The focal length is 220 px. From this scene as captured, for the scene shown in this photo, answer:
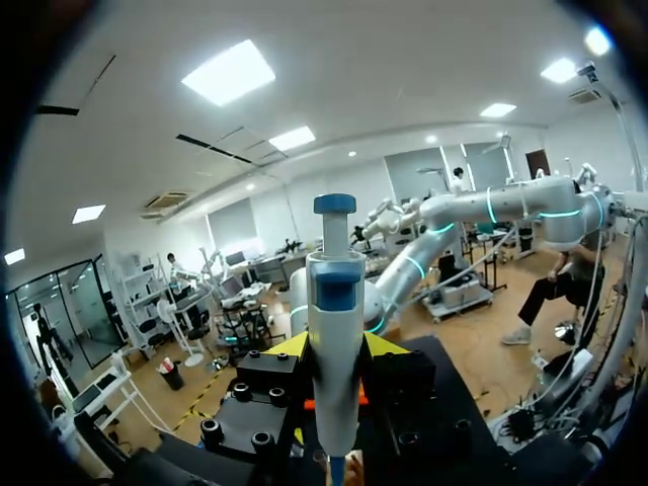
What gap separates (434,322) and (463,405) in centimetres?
181.4

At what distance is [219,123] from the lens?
1.693 m

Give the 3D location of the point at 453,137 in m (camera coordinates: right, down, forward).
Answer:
(2.768, -2.712, 3.924)

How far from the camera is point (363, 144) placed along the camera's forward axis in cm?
368.0

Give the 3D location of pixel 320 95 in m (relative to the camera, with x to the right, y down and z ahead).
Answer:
(-0.148, -1.680, 1.838)

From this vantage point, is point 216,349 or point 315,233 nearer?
point 216,349

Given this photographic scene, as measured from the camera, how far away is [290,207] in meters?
5.442

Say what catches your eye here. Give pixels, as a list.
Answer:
- white-and-blue pipette (334, 294)

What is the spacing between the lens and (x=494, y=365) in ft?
3.764

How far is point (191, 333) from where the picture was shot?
6.590ft

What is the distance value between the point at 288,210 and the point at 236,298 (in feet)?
12.466

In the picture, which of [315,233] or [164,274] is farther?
[315,233]

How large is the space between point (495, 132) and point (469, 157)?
49.12 inches

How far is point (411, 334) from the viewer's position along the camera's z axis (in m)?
1.977

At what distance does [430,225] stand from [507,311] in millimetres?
1982

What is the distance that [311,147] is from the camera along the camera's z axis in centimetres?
348.2

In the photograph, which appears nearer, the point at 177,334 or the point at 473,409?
the point at 473,409

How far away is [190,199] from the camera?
12.409ft
